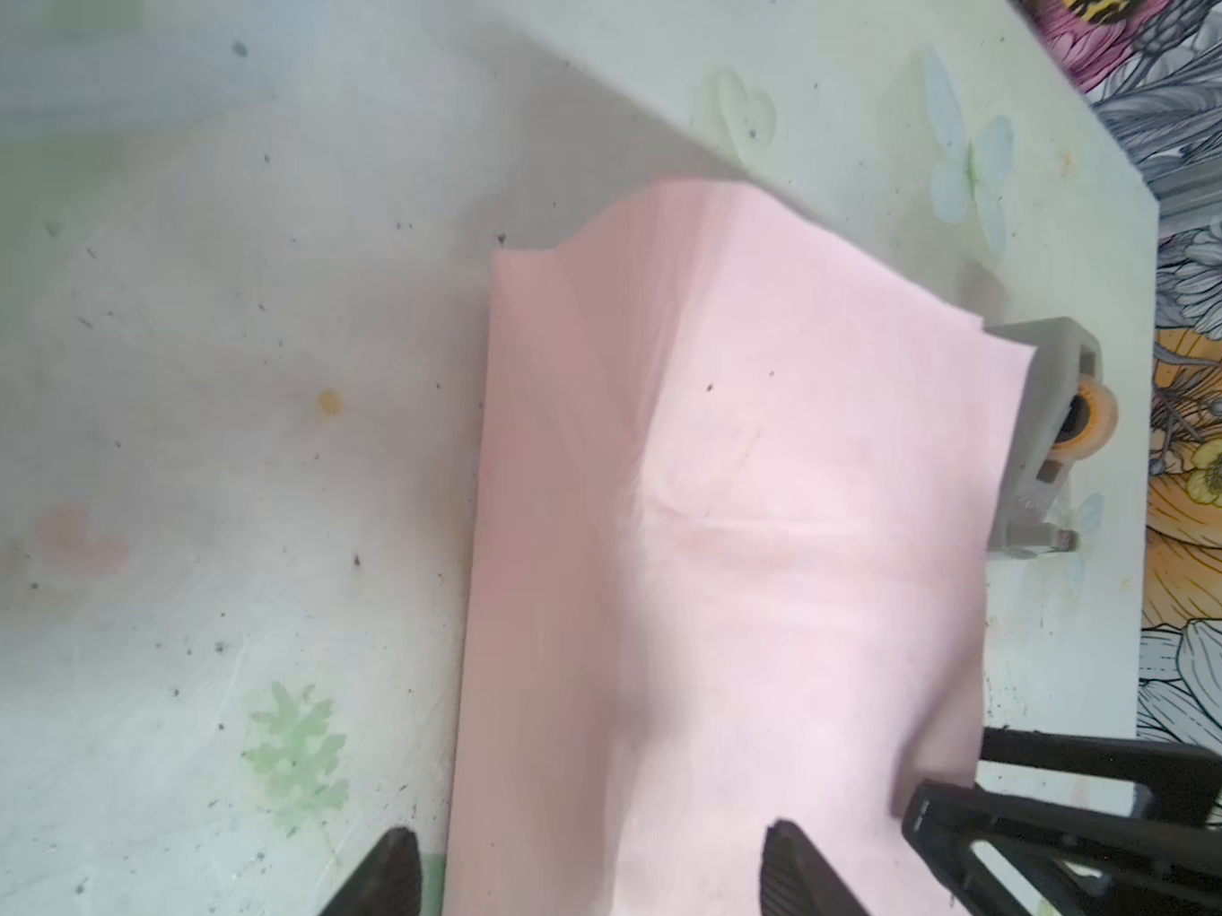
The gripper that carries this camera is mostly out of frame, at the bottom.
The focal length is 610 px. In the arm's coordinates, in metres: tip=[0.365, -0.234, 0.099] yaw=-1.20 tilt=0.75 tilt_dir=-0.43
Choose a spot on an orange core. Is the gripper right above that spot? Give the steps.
Orange core: at (1096, 421)
Spot straight below the gripper: (411, 724)
Offset right in the image ≈ 0.322 m
Offset up in the image ≈ 0.101 m
Image right, in the arm's axes = (cos(yaw), sin(yaw)) = (cos(-1.20), sin(-1.20)) = (0.362, -0.932)
Image up, in the arm's axes = (-sin(yaw), cos(yaw)) = (0.932, 0.362)
Move = offset right × image right + offset up × image up = 0.322 × (0.362, -0.932) + 0.101 × (0.932, 0.362) = (0.211, -0.264) m
Target = tip + move = (0.365, -0.234) + (0.211, -0.264) = (0.576, -0.498) m
Distance to move = √(0.211² + (-0.264)²) = 0.338 m
Lined up (within 0.02 m)? 0.338 ≥ 0.02, so no
